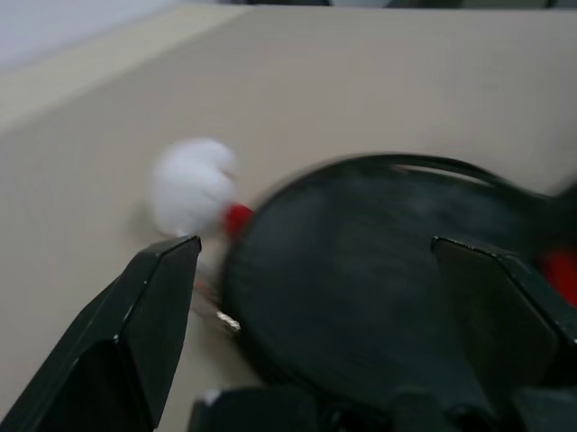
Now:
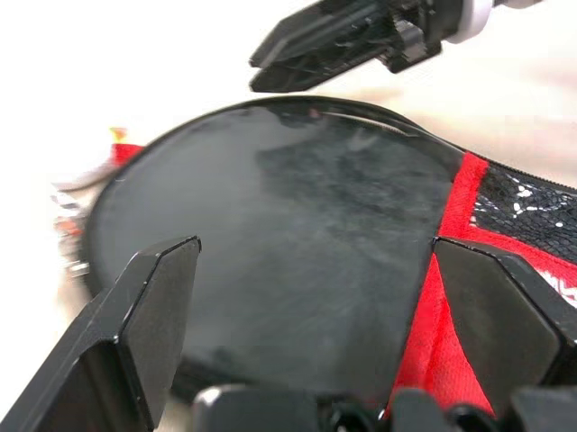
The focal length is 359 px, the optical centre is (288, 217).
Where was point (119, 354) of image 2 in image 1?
on the gripper
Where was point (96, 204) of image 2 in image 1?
[219, 274]
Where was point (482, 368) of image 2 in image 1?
on the gripper
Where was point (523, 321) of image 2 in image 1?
on the gripper
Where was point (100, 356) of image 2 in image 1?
on the gripper
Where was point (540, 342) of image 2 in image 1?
on the gripper
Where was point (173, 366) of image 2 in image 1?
on the gripper
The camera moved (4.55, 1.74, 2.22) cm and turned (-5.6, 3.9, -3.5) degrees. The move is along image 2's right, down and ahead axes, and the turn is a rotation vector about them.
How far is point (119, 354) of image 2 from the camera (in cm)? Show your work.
In image 1: it moves with the camera, so can't triangulate
Estimated depth ≈ 5.9 cm
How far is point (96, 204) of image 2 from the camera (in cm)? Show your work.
In image 1: (219, 274)
Lens distortion: small
With the camera's turn undone = (219, 274) rotated by (5.6, -3.9, 3.5) degrees = (192, 234)
Disparity in x = 192 - 96 = 96 px
Pixels from centre = 192 - 288 = -96 px
Depth = (focal length × move right - pixels from centre × move ahead) / disparity = (359 × 4.55 - (-96) × 2.22) / 96 = (1633.45 - (-213.12)) / 96 = 1846.57 / 96 = 19.2 cm
